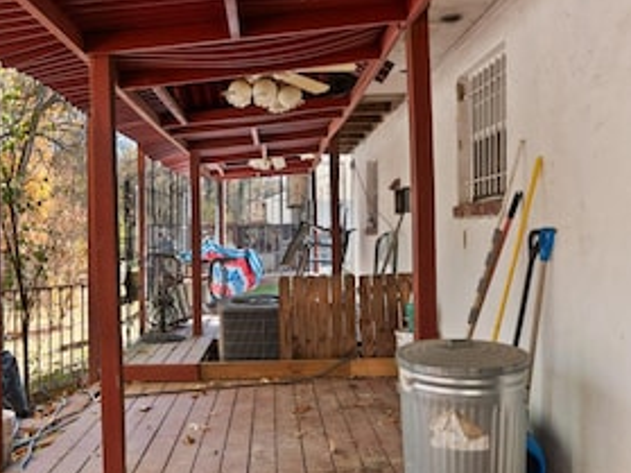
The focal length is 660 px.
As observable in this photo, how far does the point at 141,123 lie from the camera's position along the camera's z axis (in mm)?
6517

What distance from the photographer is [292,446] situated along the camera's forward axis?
160 inches

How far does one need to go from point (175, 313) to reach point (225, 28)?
5794 millimetres

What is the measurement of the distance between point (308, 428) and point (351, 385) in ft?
4.25

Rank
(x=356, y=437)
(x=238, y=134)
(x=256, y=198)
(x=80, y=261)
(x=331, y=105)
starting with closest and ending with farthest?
(x=356, y=437), (x=331, y=105), (x=238, y=134), (x=80, y=261), (x=256, y=198)

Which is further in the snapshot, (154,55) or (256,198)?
(256,198)

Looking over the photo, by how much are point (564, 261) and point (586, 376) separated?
0.56 m

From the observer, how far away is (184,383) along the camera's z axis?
19.7 ft

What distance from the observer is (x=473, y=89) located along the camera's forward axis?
17.0 ft

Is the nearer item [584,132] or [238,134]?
[584,132]

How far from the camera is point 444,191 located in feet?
19.0

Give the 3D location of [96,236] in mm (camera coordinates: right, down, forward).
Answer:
(-1215, 2, 3547)

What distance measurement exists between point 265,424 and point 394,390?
1.33 metres

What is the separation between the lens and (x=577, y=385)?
326 cm

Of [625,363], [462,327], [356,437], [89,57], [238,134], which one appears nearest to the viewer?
[625,363]

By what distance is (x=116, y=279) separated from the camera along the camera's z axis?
3410 mm

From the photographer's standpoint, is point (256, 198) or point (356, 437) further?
point (256, 198)

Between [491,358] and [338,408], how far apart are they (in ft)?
7.70

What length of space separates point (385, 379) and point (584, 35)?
359cm

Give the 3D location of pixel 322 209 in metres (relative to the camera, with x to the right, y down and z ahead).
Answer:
(0.14, -0.82, 20.43)

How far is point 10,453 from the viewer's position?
4.32m

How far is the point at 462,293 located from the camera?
5219 millimetres

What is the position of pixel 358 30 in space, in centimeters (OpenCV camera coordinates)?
(25, -126, 411)
